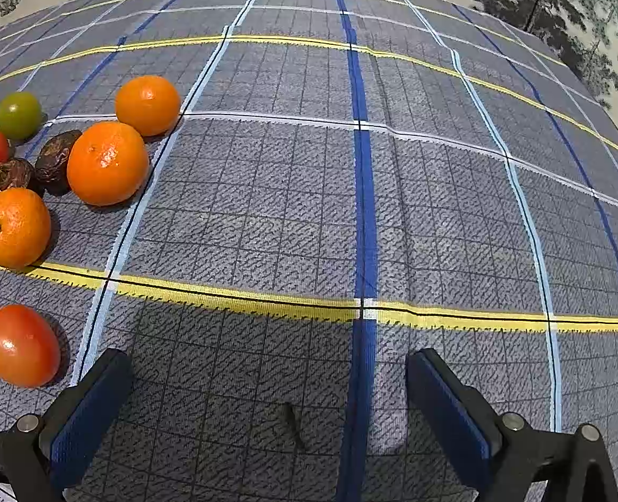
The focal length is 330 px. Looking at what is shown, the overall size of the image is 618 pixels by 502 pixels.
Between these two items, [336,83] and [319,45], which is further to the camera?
[319,45]

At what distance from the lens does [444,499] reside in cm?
8.7

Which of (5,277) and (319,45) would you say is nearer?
(5,277)

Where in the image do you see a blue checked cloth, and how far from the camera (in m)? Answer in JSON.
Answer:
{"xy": [299, 193], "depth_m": 0.149}

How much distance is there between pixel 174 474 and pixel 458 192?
0.180m

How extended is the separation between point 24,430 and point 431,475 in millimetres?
128

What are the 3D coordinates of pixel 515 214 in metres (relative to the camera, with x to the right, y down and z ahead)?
(0.119, -0.021, 0.159)

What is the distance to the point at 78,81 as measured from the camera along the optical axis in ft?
0.630

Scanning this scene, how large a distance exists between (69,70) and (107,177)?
20.6cm

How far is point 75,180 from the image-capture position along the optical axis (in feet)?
0.377

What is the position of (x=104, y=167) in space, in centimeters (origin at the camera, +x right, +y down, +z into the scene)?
(-8.5, -3.6, 11.5)

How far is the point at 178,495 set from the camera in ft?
0.267

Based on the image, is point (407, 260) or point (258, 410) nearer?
point (258, 410)

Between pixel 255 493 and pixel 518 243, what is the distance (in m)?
0.165

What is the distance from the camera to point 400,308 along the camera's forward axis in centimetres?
12.4

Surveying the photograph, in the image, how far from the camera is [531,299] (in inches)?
5.22

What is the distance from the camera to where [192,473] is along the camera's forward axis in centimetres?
8.7

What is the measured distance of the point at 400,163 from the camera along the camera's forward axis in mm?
167
